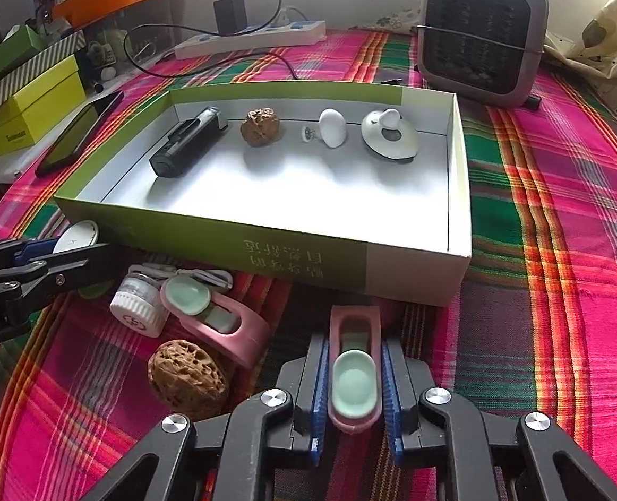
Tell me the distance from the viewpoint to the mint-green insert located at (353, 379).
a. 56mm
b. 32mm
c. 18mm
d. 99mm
d.
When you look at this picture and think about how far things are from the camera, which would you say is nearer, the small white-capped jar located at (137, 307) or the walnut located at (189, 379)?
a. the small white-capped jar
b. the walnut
b.
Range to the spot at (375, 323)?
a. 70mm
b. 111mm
b.
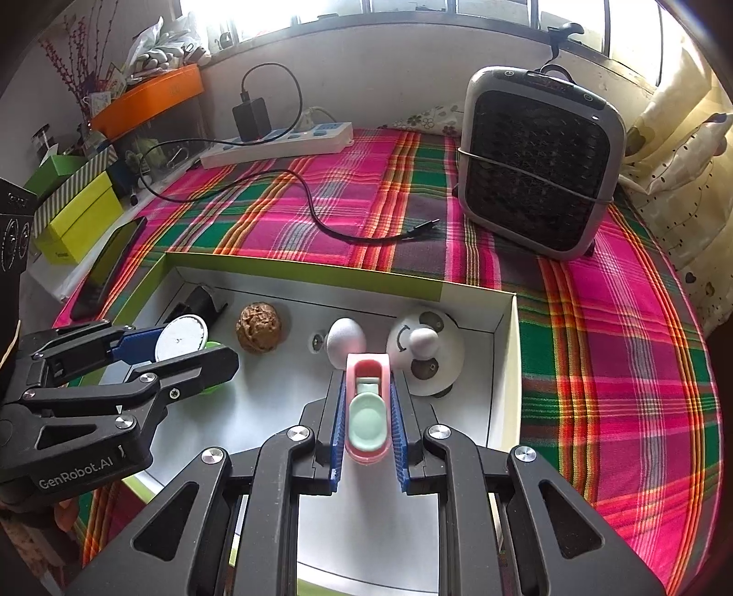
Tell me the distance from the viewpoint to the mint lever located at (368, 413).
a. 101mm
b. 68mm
a.
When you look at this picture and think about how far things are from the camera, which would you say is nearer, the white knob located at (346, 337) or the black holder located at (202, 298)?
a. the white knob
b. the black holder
a.
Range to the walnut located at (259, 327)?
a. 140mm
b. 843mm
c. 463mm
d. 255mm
a.
